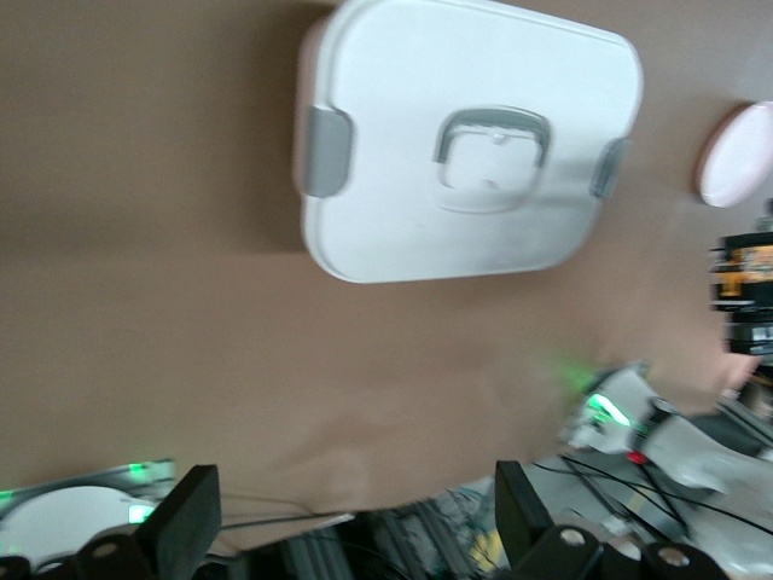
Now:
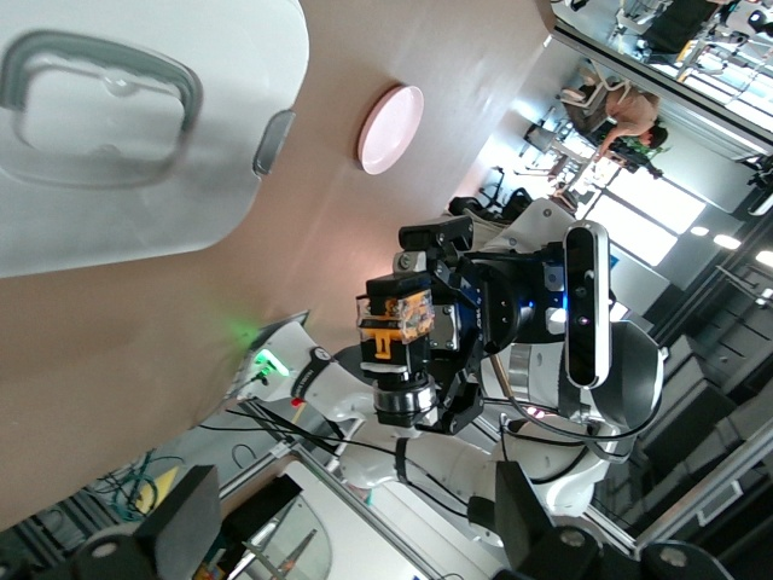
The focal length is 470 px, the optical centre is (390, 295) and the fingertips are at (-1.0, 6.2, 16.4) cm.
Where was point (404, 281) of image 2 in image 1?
[757, 236]
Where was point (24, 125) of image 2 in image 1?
[446, 172]
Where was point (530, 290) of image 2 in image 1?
out of view
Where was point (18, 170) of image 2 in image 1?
[440, 204]
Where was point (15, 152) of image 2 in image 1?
[439, 192]
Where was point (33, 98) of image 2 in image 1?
[451, 154]
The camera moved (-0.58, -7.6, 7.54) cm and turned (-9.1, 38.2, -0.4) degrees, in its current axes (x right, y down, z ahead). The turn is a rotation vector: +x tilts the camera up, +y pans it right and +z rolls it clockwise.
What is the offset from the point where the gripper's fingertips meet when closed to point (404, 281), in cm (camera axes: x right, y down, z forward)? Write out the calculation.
In image 1: (757, 236)
Lens distortion: small
Without the rotation = (757, 236) rotated by (9.1, -38.2, 0.4) degrees = (392, 178)
Shift in y = 178 - 281 = -103 px
Pixels from centre = 178 - 295 = -117 px
Depth = (focal length * move down - pixels from centre * move ahead) / shift = (470 * (-7.6) - (-117) * 7.54) / (-103) = (-3572 - (-882.18)) / (-103) = -2689.82 / (-103) = 26.1 cm
Right of the camera = (x - centre x) * depth / focal length = (404 - 390) * 26.1 / 470 = 0.8 cm
Down from the camera = (y - centre y) * depth / focal length = (281 - 295) * 26.1 / 470 = -0.8 cm
From the fingertips = (right, down, depth) - fingertips = (0.8, -0.8, 26.1) - (-1.0, 6.2, 16.4) = (1.8, -7.0, 9.7) cm
Between the fingers? no
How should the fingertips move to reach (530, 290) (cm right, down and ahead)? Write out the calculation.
In image 1: out of view, so can't triangulate
Depth ~ 34.6 cm
Right of the camera = (x - centre x) * depth / focal length = (530 - 390) * 34.6 / 470 = 10.3 cm
Down from the camera = (y - centre y) * depth / focal length = (290 - 295) * 34.6 / 470 = -0.4 cm
From the fingertips = (right, down, depth) - fingertips = (10.3, -0.4, 34.6) - (-1.0, 6.2, 16.4) = (11.3, -6.6, 18.2) cm
Between the fingers? no
